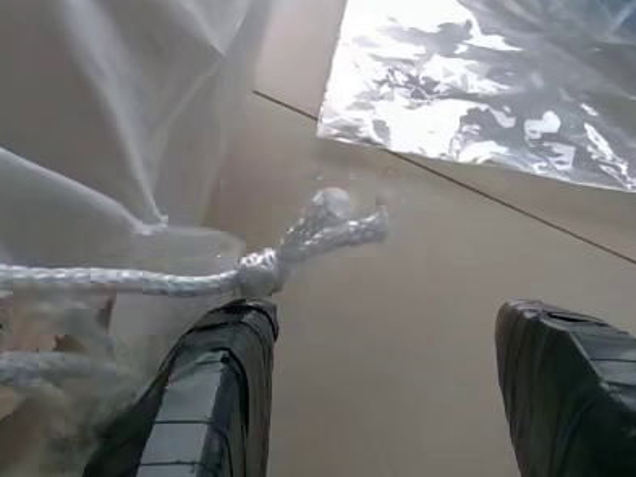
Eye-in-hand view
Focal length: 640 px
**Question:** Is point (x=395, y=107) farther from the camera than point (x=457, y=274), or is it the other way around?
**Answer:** Point (x=395, y=107)

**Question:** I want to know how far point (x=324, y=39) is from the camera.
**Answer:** 225 mm

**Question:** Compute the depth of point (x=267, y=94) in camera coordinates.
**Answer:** 202 mm

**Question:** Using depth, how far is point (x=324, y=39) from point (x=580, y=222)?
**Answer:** 106 mm

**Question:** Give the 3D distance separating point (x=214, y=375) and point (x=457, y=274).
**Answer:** 109 mm

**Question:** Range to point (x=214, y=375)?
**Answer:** 70 mm

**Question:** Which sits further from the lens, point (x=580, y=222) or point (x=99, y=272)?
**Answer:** Point (x=580, y=222)

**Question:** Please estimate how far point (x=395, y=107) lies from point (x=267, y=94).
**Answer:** 41 mm

